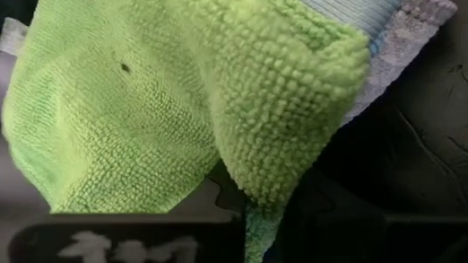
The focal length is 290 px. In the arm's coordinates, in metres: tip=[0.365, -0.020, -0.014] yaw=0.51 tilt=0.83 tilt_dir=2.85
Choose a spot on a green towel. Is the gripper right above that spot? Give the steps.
Green towel: pixel (185, 71)
Going straight down, the gripper lands at: (255, 152)
Offset right in the picture ~ -0.014 m
Offset up in the picture ~ 0.028 m
Picture right, in the arm's axes = (cos(yaw), sin(yaw)) = (cos(0.51), sin(0.51)) = (0.873, 0.488)
Picture up, in the arm's axes = (-sin(yaw), cos(yaw)) = (-0.488, 0.873)
Move = offset right * picture right + offset up * picture up = -0.014 * (0.873, 0.488) + 0.028 * (-0.488, 0.873) = (-0.026, 0.018) m
Goal = tip + move = (0.365, -0.020) + (-0.026, 0.018) = (0.339, -0.002) m
Length of the move = sqrt((-0.026)**2 + 0.018**2) = 0.032 m
Lined up (within 0.02 m)? 0.032 >= 0.02, so no
